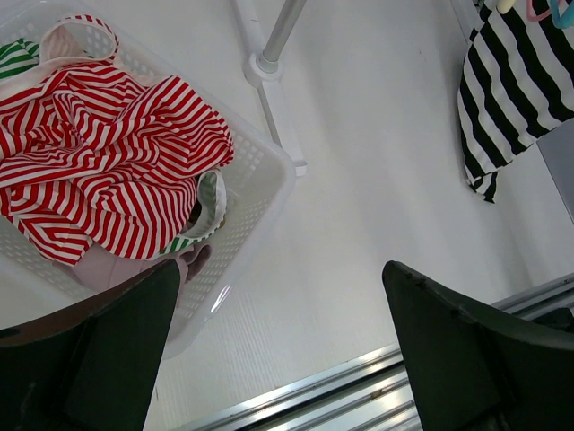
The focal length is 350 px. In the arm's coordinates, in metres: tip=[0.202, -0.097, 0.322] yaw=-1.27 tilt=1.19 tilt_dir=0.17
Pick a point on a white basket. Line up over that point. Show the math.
White basket: at (260, 177)
Spot straight below the gripper: (215, 300)
Error right in the picture: about 0.049 m
Error up in the picture: about 0.154 m
Picture right, in the arm's axes = (cos(yaw), sin(yaw)) = (cos(-1.27), sin(-1.27)) = (0.296, -0.955)
Picture up, in the arm's axes = (-sin(yaw), cos(yaw)) = (0.955, 0.296)
Move = error right * picture right + error up * picture up = 0.049 * (0.296, -0.955) + 0.154 * (0.955, 0.296) = (0.162, -0.001) m
Target = tip + move = (0.202, -0.097) + (0.162, -0.001) = (0.364, -0.098) m
Distance to move = sqrt(0.162^2 + (-0.001)^2) = 0.162 m
Lined up before the move (within 0.02 m)? 0.162 >= 0.02, so no
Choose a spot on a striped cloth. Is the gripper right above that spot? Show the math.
Striped cloth: at (104, 152)
Spot straight below the gripper: (215, 300)
Error right in the picture: about -0.112 m
Error up in the picture: about 0.121 m
Picture right, in the arm's axes = (cos(yaw), sin(yaw)) = (cos(-1.27), sin(-1.27)) = (0.296, -0.955)
Picture up, in the arm's axes = (-sin(yaw), cos(yaw)) = (0.955, 0.296)
Move = error right * picture right + error up * picture up = -0.112 * (0.296, -0.955) + 0.121 * (0.955, 0.296) = (0.082, 0.143) m
Target = tip + move = (0.202, -0.097) + (0.082, 0.143) = (0.284, 0.046) m
Distance to move = sqrt(0.082^2 + 0.143^2) = 0.165 m
Lined up (within 0.02 m)? 0.165 >= 0.02, so no
